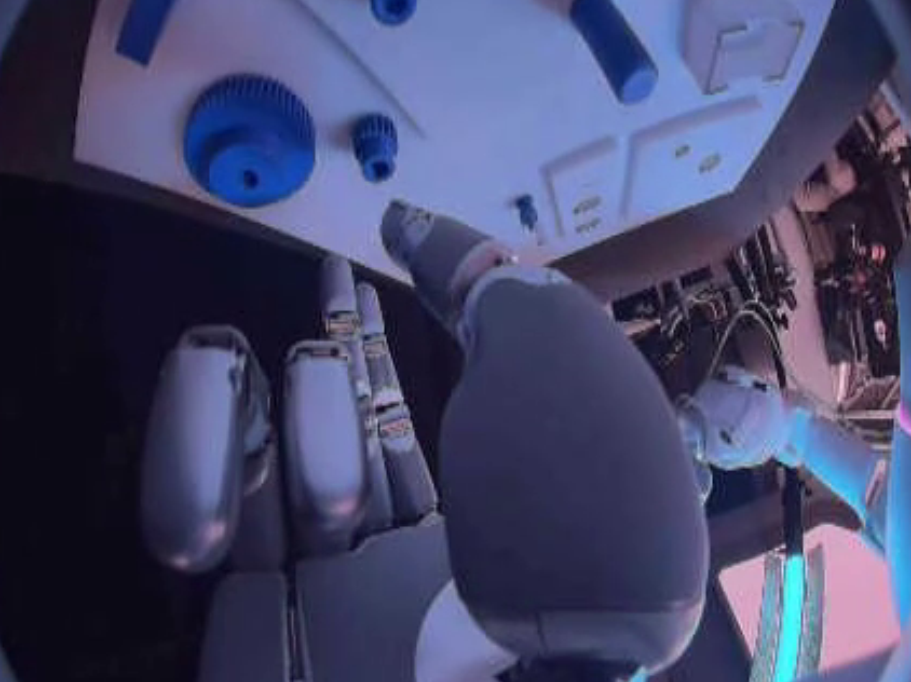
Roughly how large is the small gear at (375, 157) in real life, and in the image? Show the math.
Real size ≈ 2.6 cm
Endpoints: (375, 115), (375, 182)
Size in pixels = 182 - 115 = 67 px
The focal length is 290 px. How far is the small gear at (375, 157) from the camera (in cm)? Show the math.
Depth = focal length · real size / size in pixels = 290 · 2.6 / 67 = 11.3 cm
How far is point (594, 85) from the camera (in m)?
0.111
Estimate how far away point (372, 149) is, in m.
0.117
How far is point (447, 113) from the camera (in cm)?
12.0
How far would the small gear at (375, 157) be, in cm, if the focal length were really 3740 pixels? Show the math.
Depth = focal length · real size / size in pixels = 3740 · 2.6 / 67 = 145.1 cm
